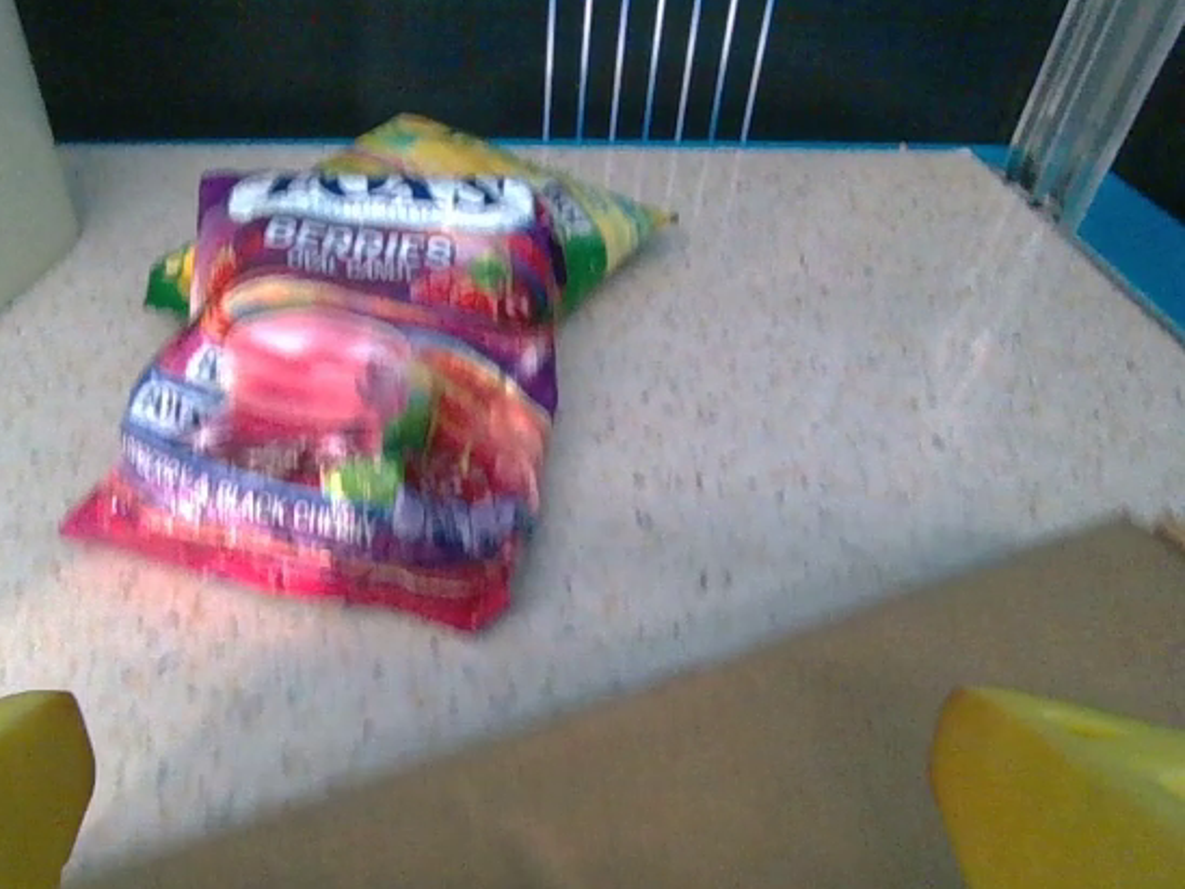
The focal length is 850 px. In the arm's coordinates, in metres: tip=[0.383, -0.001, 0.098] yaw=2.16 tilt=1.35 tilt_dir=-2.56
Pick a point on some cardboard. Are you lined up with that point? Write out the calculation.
Cardboard: pixel (749, 792)
Spot straight below the gripper: (500, 883)
Gap right in the picture ≈ 0.038 m
Gap up in the picture ≈ 0.013 m
Picture right, in the arm's axes = (cos(yaw), sin(yaw)) = (cos(2.16), sin(2.16)) = (-0.556, 0.831)
Picture up, in the arm's axes = (-sin(yaw), cos(yaw)) = (-0.831, -0.556)
Move = gap right × picture right + gap up × picture up = 0.038 × (-0.556, 0.831) + 0.013 × (-0.831, -0.556) = (-0.032, 0.024) m
Goal = tip + move = (0.383, -0.001) + (-0.032, 0.024) = (0.351, 0.023) m
Length of the move = √((-0.032)² + 0.024²) = 0.040 m
Lined up (within 0.02 m)? 0.040 ≥ 0.02, so no
